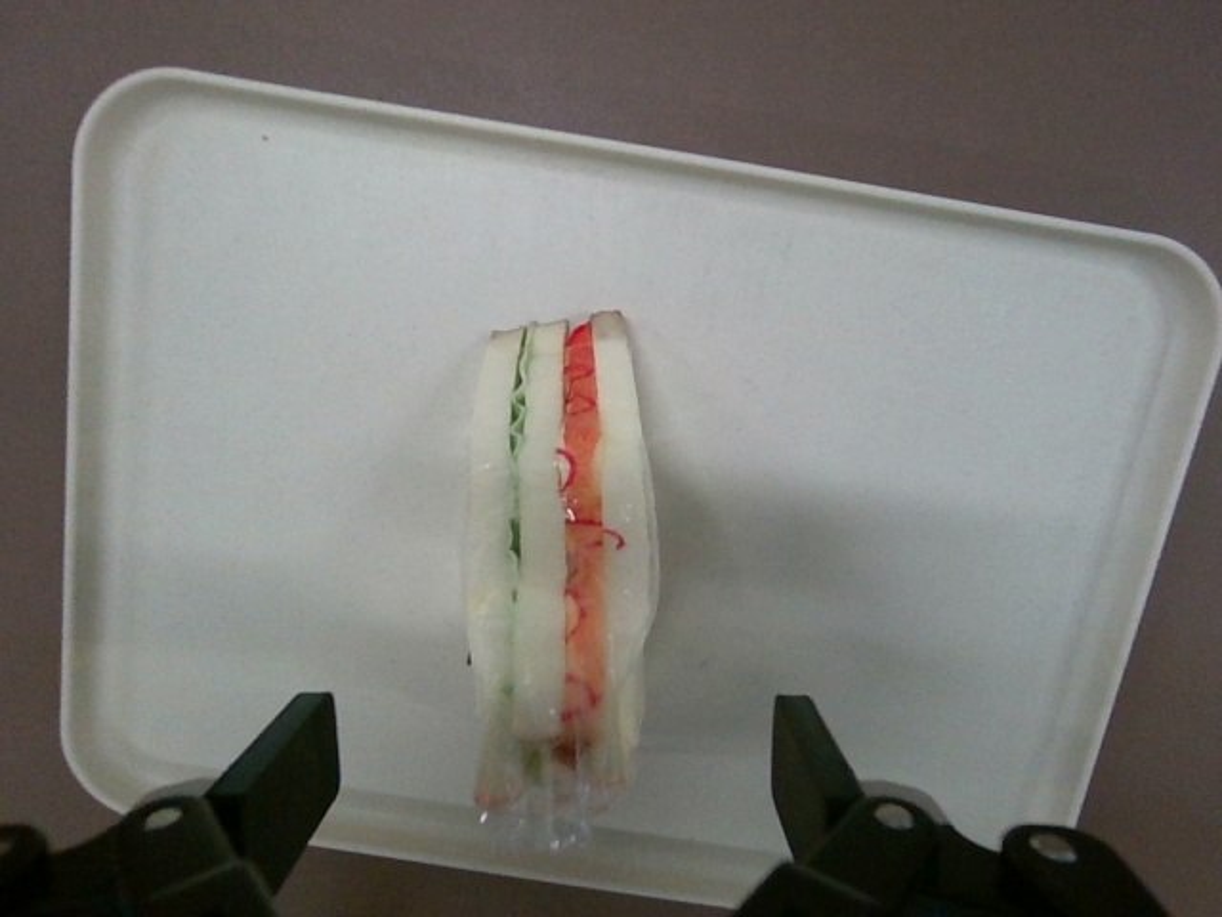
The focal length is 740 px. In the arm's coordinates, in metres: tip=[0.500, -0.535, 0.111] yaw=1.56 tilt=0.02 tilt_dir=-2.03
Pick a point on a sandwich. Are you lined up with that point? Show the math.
Sandwich: pixel (560, 574)
Spot straight below the gripper: (565, 684)
Gap right in the picture ≈ -0.002 m
Gap up in the picture ≈ 0.020 m
Picture right, in the arm's axes = (cos(yaw), sin(yaw)) = (cos(1.56), sin(1.56)) = (0.011, 1.000)
Picture up, in the arm's axes = (-sin(yaw), cos(yaw)) = (-1.000, 0.011)
Move = gap right * picture right + gap up * picture up = -0.002 * (0.011, 1.000) + 0.020 * (-1.000, 0.011) = (-0.020, -0.002) m
Target = tip + move = (0.500, -0.535) + (-0.020, -0.002) = (0.480, -0.537) m
Distance to move = sqrt((-0.020)^2 + (-0.002)^2) = 0.02010 m
Lined up (within 0.02 m)? 0.02010 >= 0.02, so no
